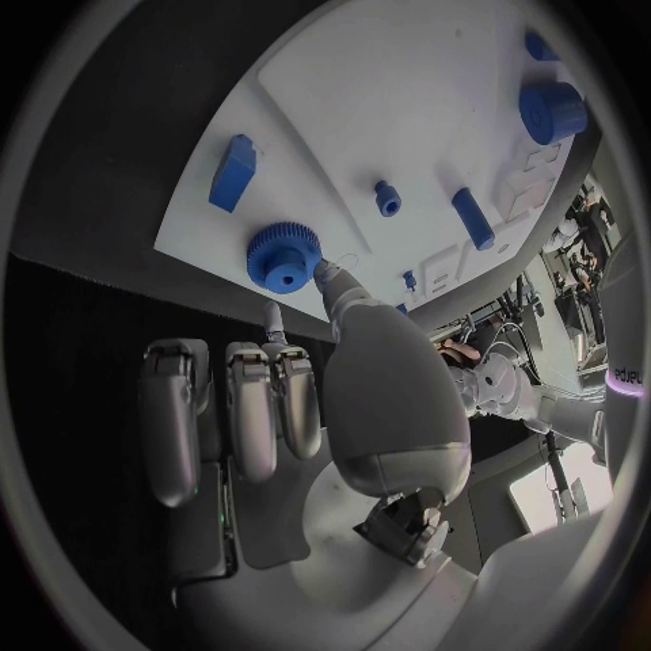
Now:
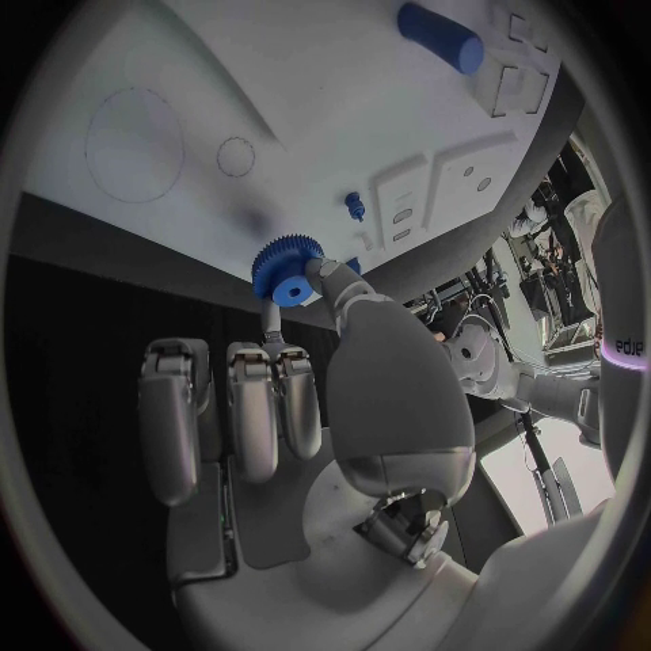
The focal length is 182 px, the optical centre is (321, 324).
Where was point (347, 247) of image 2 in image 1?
[399, 298]
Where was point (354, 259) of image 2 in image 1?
[402, 304]
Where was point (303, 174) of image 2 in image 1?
[382, 267]
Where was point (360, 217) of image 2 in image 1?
[412, 287]
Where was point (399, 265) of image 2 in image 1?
[436, 302]
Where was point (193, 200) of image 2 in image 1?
[313, 280]
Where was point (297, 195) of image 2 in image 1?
[375, 277]
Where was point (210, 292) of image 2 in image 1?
[296, 327]
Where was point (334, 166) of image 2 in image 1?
[400, 261]
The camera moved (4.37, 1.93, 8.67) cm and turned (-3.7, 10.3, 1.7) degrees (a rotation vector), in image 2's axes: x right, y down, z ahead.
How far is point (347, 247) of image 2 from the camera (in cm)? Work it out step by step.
Same point in image 1: (399, 298)
Lens distortion: too large to triangulate
Depth by eye ≈ 21.6 cm
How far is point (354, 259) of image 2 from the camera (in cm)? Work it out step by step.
Same point in image 1: (402, 304)
Lens distortion: too large to triangulate
Depth by eye ≈ 24.2 cm
